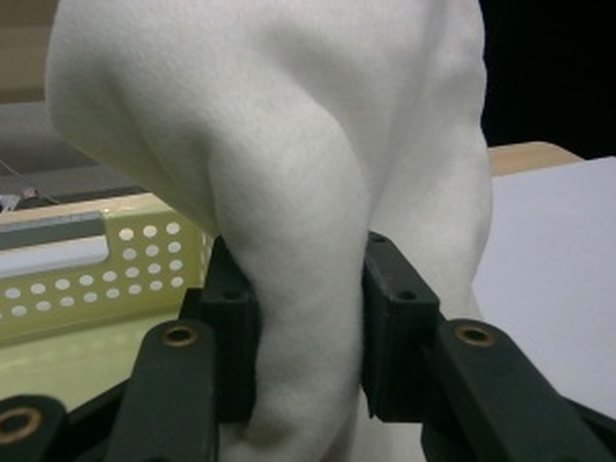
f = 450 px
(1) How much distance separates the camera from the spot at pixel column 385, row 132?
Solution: 9.4 centimetres.
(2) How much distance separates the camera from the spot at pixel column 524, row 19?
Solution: 120.6 centimetres.
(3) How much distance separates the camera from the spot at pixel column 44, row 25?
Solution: 128.1 centimetres.
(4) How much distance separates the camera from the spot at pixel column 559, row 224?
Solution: 49.0 centimetres.
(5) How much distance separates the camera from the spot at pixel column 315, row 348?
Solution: 8.0 centimetres.
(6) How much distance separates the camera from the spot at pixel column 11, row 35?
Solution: 125.3 centimetres.
